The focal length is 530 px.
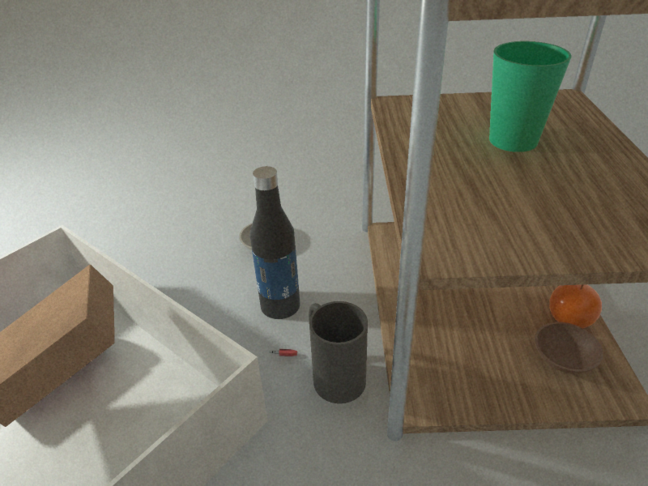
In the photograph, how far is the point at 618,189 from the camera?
22.38 inches

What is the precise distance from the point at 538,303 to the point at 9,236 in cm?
90.5

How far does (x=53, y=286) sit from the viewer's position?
79.2 cm

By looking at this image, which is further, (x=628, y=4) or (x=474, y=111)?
(x=474, y=111)

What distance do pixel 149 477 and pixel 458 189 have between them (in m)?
0.429

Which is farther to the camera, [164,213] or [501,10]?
[164,213]

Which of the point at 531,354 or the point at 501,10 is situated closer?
the point at 501,10

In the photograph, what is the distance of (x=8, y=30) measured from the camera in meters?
1.968

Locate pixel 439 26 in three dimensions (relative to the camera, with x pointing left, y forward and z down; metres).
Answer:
(-0.071, 0.325, -0.134)

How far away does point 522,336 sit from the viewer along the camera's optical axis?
2.343 ft

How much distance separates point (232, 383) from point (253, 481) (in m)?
0.124

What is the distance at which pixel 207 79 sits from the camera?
4.980 feet

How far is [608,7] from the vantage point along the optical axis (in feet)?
1.076

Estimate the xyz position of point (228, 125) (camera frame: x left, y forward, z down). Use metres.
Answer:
(0.231, 1.279, -0.284)

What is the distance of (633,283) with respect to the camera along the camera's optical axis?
807mm

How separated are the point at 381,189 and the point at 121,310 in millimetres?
527

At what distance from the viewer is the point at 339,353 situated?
59.7 cm
